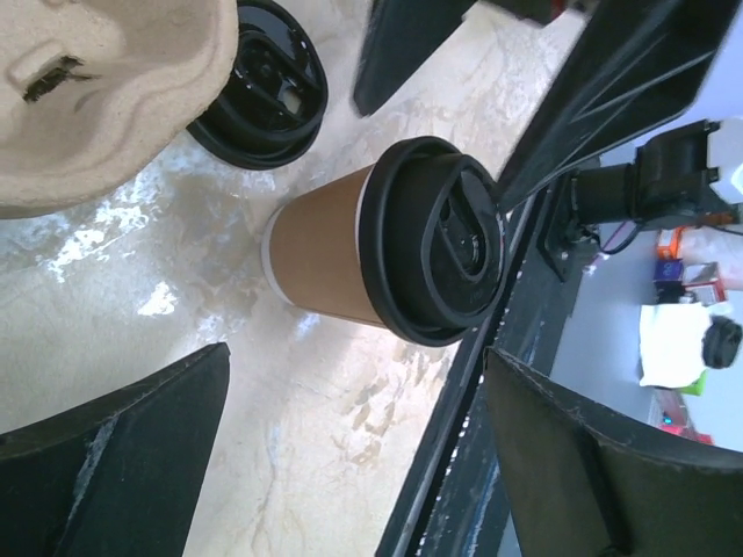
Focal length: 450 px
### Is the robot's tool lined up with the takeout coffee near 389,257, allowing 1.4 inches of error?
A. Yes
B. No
A

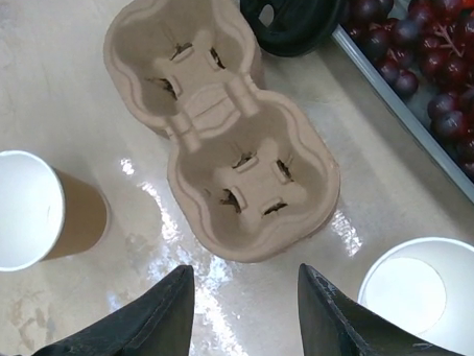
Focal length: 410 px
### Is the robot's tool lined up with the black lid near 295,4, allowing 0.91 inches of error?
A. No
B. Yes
A

